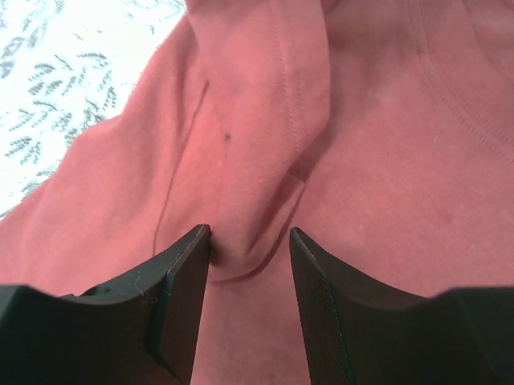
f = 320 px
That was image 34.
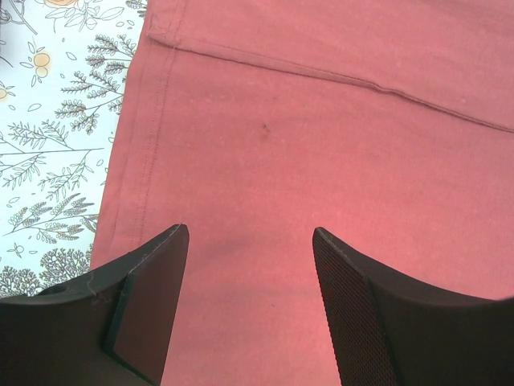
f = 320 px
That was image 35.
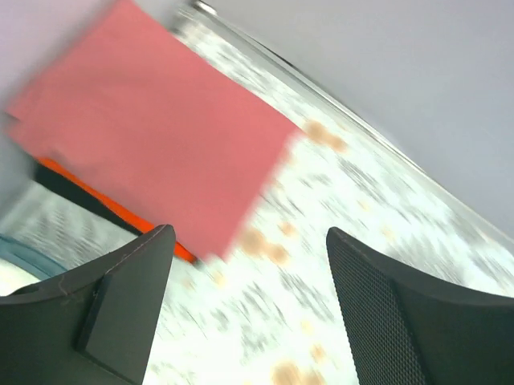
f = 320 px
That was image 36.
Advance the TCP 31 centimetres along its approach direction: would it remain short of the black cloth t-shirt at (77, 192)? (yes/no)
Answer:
no
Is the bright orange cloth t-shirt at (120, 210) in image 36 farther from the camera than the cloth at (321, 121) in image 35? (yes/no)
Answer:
yes
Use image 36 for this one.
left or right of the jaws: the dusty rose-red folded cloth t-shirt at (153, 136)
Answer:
left
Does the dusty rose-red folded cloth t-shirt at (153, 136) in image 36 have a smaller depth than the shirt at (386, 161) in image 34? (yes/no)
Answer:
no
